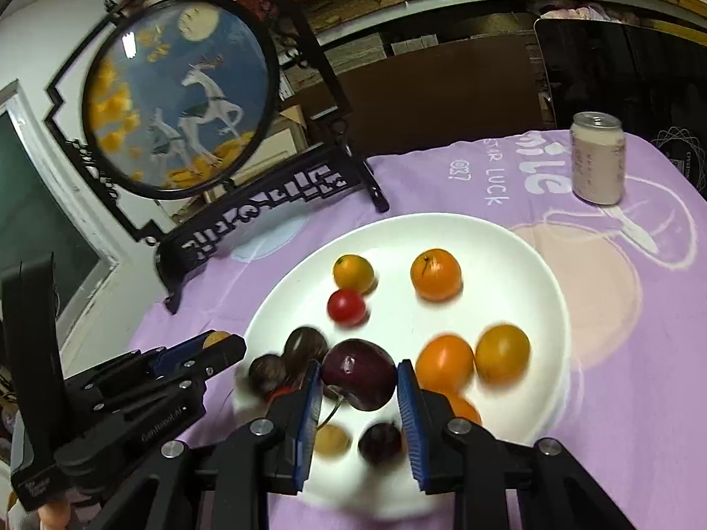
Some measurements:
(1) What's the depth to the dark round fruit at (380,444)? Roughly is fine.
Solution: The camera is separated from the dark round fruit at (380,444) by 16 centimeters.
(2) Can you tell how far the orange at (435,274) is from the camera? Roughly is fine.
Solution: In camera coordinates, the orange at (435,274) has a depth of 22 centimeters.
(3) How wide does the orange at (435,274) measure? Roughly is fine.
Solution: The orange at (435,274) measures 4 centimeters across.
